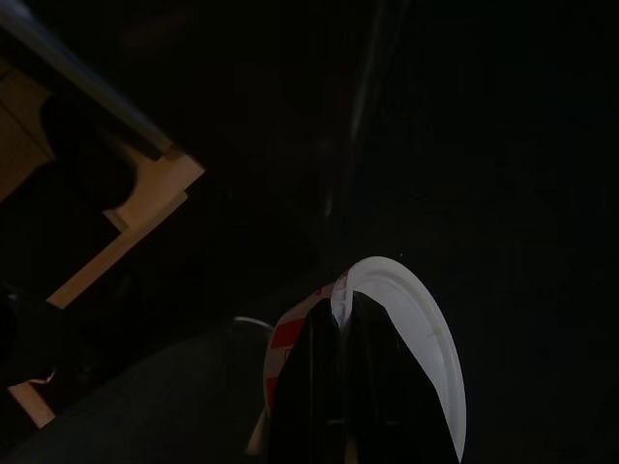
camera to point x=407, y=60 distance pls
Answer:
55 cm
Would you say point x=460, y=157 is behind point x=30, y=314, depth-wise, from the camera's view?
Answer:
Yes
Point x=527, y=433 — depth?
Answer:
46 cm
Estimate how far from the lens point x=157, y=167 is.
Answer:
56 cm
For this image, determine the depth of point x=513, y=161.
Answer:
52 cm
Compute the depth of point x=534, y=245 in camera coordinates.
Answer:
50 cm
